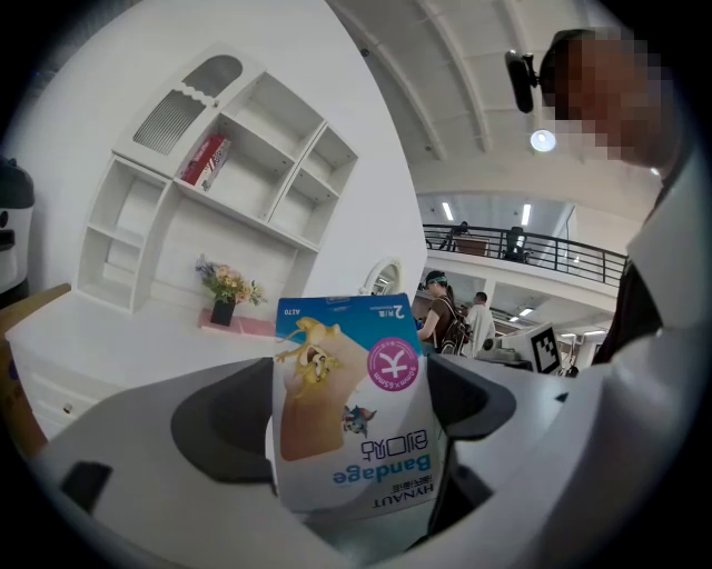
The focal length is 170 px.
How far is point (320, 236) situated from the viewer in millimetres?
842

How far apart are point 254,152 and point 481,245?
16.085ft

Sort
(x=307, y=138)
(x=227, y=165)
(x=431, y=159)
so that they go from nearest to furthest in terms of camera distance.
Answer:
1. (x=227, y=165)
2. (x=307, y=138)
3. (x=431, y=159)

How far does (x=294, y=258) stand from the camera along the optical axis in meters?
1.00

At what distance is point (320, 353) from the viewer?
0.09 meters

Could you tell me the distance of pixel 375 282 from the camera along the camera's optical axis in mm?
1614

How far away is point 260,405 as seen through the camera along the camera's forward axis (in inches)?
2.74

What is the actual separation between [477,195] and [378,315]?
5.78 meters

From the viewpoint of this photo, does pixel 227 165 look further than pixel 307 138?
No

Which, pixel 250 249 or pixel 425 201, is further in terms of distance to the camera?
pixel 425 201

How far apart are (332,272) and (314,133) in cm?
87.7

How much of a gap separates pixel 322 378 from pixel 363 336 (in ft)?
0.11

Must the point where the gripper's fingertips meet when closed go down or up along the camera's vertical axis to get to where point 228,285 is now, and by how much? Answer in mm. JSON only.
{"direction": "up", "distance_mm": 38}

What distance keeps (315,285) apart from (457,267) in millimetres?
3885

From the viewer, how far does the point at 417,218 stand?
2.03 metres

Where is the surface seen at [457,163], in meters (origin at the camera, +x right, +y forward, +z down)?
(3.231, 4.127, -3.670)

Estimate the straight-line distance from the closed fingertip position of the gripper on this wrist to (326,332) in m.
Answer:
0.04

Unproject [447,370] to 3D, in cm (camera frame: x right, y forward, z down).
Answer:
(4.6, 7.1, 4.5)

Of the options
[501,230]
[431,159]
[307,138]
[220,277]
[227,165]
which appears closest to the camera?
[220,277]

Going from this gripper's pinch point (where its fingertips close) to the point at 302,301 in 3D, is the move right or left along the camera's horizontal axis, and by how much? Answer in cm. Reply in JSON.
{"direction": "left", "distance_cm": 4.2}

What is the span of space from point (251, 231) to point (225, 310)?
1.402 feet

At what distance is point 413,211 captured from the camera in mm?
1907

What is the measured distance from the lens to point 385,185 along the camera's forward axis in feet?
4.75

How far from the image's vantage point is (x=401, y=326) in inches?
4.00

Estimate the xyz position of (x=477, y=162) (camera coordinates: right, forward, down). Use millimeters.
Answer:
(3735, 3767, -3588)

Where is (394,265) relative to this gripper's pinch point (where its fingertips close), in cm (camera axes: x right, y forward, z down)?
(41.0, 161.0, -22.0)
